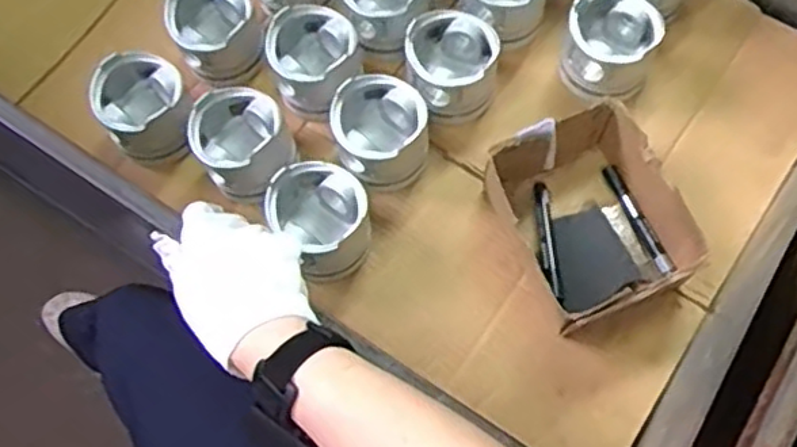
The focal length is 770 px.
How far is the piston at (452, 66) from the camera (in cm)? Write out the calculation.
Endpoints: (450, 9), (450, 122)
True size ≈ 13.3 cm
Size in pixels = 122 - 9 = 113 px
Distance from the camera = focal length * true size / size in pixels = 770 * 13.3 / 113 = 90.6 cm
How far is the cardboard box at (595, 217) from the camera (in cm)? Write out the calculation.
Endpoints: (544, 118), (642, 300)
True size ≈ 21.9 cm
Size in pixels = sqrt((642 - 544)^2 + (300 - 118)^2) = 207 px
Distance from the camera = focal length * true size / size in pixels = 770 * 21.9 / 207 = 81.5 cm
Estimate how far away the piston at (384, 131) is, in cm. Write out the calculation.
Endpoints: (378, 73), (378, 188)
True size ≈ 13.0 cm
Size in pixels = 188 - 73 = 115 px
Distance from the camera = focal length * true size / size in pixels = 770 * 13.0 / 115 = 87.0 cm
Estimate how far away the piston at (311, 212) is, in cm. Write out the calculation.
Endpoints: (318, 160), (318, 280)
True size ≈ 12.8 cm
Size in pixels = 280 - 160 = 120 px
Distance from the camera = focal length * true size / size in pixels = 770 * 12.8 / 120 = 82.1 cm
